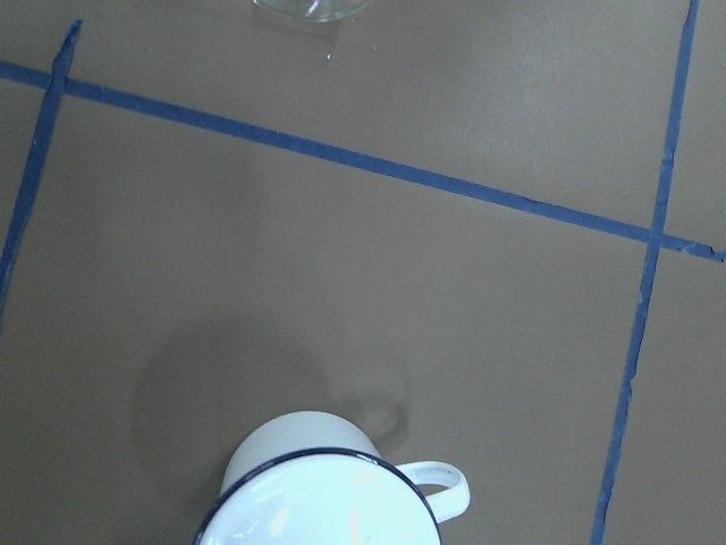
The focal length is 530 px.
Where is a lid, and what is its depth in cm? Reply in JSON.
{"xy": [321, 496], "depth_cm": 22.1}
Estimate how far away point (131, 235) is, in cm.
30.8
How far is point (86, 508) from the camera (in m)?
0.30
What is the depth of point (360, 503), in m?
0.22
